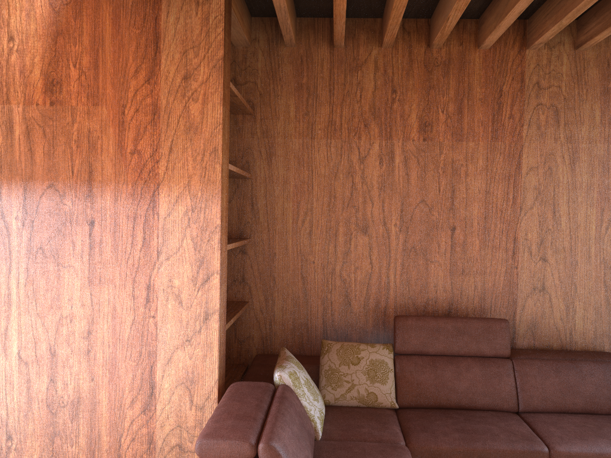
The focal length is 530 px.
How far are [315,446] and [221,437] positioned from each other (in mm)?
642

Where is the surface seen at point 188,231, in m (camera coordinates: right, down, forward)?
(-0.55, 0.00, 2.32)

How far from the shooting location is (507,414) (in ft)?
8.89

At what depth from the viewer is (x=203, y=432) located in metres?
1.82

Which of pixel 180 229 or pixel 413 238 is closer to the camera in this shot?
pixel 180 229

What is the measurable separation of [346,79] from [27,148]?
5.68 ft

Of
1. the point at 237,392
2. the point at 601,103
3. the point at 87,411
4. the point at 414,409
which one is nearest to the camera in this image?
the point at 237,392

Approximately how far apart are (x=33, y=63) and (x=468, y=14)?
2265 mm

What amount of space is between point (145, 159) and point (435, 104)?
1697mm

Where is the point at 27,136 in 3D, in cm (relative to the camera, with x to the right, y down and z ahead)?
(-126, -42, 233)

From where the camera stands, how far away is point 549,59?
3.06 meters

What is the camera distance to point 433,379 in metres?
2.80

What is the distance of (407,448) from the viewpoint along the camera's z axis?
7.63 ft

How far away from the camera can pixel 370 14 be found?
3024 millimetres

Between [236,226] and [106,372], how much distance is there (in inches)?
44.7

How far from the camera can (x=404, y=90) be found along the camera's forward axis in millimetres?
3094

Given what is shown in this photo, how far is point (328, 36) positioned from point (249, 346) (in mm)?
1898

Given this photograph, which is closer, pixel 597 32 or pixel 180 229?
pixel 180 229

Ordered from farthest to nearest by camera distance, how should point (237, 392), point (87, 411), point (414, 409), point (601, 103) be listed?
1. point (601, 103)
2. point (414, 409)
3. point (87, 411)
4. point (237, 392)

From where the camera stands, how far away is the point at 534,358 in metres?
2.91

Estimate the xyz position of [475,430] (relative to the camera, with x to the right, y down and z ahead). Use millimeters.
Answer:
(756, 930, 2473)

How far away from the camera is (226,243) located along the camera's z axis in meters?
2.44

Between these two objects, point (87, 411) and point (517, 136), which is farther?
point (517, 136)
